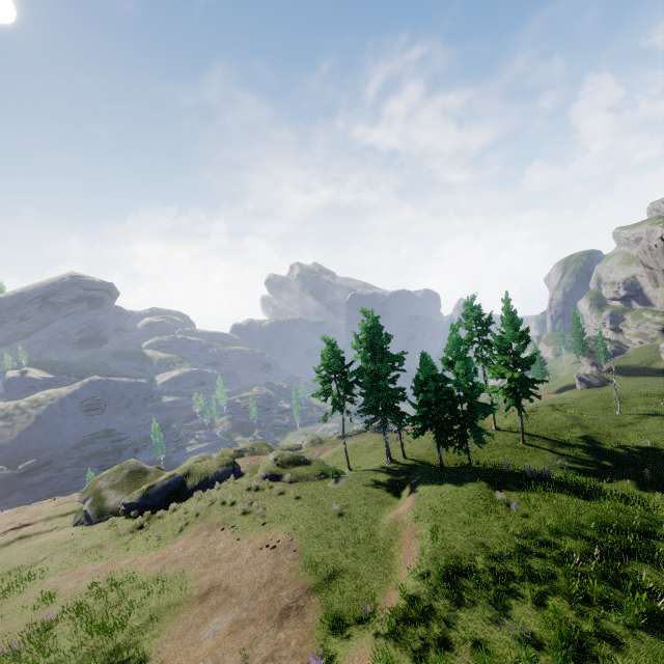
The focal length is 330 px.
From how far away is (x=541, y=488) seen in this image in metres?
18.6

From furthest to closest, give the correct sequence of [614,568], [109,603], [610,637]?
[109,603] > [614,568] > [610,637]

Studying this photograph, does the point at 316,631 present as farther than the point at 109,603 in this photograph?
No

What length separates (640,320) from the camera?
7712 centimetres

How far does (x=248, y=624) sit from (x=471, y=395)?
60.5ft

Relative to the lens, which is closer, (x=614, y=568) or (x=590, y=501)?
(x=614, y=568)

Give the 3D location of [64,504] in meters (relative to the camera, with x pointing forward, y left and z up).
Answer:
(49.75, 40.03, -25.89)

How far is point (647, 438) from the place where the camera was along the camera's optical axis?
27.0 metres

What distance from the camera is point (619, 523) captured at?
15438 mm

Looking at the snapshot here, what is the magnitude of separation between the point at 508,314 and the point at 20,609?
4064 centimetres

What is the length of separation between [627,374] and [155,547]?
276ft

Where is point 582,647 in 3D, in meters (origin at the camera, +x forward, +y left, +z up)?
(10.38, -7.83, -9.87)

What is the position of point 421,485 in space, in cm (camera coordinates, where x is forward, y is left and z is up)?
(2253, -609, -1039)

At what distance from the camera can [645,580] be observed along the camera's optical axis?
12.2m

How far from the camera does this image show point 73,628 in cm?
1800

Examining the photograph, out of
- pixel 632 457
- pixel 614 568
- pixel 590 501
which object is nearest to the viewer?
pixel 614 568

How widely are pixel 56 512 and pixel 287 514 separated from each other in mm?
45351

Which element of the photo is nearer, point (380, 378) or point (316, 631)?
point (316, 631)

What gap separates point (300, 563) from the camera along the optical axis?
1862 centimetres

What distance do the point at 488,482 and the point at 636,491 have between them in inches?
393

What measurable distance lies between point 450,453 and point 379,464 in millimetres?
6328

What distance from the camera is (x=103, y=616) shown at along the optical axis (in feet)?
60.5

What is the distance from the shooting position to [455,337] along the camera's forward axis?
24.3 meters
